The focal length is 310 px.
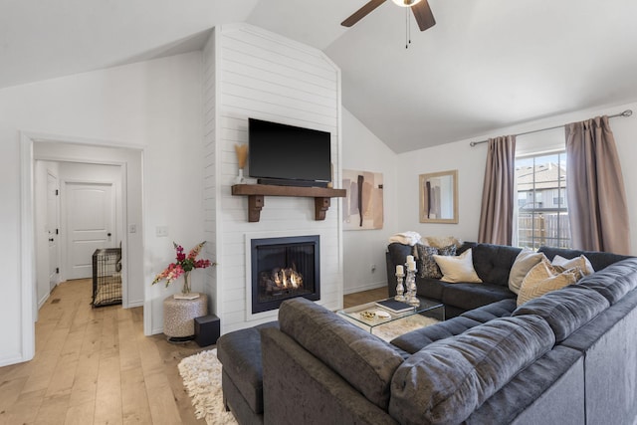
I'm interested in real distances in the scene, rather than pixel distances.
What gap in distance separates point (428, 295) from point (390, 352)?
282cm

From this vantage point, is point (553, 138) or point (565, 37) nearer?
point (565, 37)

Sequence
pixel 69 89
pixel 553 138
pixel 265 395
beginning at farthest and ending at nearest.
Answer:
pixel 553 138
pixel 69 89
pixel 265 395

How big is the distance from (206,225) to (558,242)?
13.6 ft

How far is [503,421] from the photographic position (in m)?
0.79

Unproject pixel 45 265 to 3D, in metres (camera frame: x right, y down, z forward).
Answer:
(-3.86, 0.74, 4.32)

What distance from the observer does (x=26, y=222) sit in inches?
104

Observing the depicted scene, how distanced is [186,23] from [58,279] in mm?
5034

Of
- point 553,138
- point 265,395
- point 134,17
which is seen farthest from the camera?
point 553,138

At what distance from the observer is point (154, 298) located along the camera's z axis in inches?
128

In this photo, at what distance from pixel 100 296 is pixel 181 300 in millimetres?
2292

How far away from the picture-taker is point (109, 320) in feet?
11.7

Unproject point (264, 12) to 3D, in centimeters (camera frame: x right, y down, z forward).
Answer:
(-54, -200, 307)

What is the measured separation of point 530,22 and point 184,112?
3.45 m

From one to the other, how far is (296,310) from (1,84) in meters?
3.08

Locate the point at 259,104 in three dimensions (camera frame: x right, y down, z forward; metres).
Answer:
(-0.65, -1.20, 3.38)

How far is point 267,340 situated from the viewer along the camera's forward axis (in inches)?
54.2

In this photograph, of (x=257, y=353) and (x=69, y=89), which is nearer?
(x=257, y=353)

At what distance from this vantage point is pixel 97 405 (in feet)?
6.73

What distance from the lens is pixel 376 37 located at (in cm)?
335

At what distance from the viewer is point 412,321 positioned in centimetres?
288

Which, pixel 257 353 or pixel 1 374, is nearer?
pixel 257 353

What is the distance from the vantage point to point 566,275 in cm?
226
